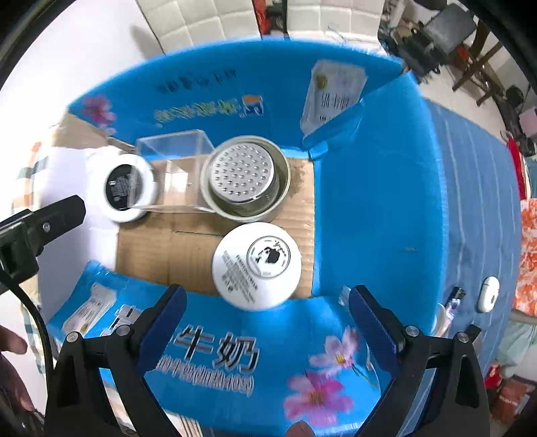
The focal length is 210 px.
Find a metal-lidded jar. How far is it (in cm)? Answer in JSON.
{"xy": [245, 176], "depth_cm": 14.0}
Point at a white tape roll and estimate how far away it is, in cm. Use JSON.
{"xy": [114, 179], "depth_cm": 16.8}
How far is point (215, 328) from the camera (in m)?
0.158
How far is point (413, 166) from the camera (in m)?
0.096
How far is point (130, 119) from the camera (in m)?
0.151
